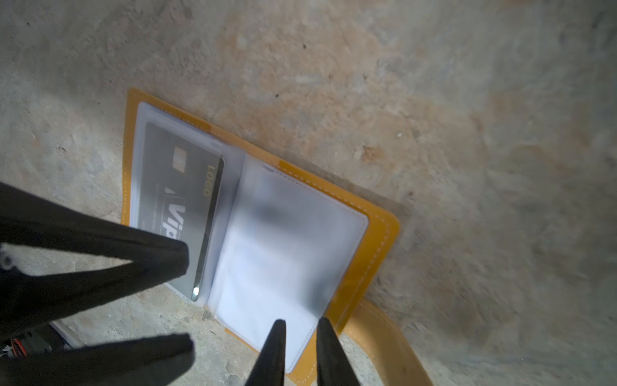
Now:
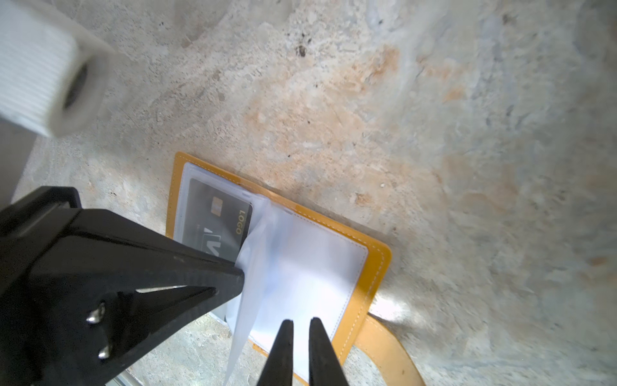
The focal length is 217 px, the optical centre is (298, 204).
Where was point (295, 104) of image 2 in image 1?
[286, 20]
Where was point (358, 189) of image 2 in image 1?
[366, 141]
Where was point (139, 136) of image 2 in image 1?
[87, 72]
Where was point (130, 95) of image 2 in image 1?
[71, 14]
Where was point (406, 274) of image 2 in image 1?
[420, 252]
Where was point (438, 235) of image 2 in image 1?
[468, 202]
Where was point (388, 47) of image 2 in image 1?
out of view
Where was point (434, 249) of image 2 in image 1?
[461, 220]
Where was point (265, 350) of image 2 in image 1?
[240, 337]
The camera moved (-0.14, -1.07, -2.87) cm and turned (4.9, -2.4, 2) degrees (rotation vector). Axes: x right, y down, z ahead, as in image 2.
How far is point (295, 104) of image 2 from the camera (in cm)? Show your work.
Same point in image 1: (286, 20)
Lens distortion: small, but non-square pixels can throw off triangulation
Estimated depth ≈ 12.9 cm
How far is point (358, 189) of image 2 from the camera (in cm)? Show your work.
Same point in image 1: (366, 141)
Lens distortion: small
With the camera's turn undone = (366, 141) rotated by (-4.9, 2.4, -2) degrees = (373, 158)
Disparity in y = 158 − 189 = -31 px
Pixels from centre = 158 − 204 = -46 px
Depth = (focal length × move down − pixels from centre × move ahead) ÷ disparity = (217 × (-1.07) − (-46) × (-2.87)) ÷ (-31) = (-232.19 − 132.02) ÷ (-31) = -364.21 ÷ (-31) = 11.7 cm
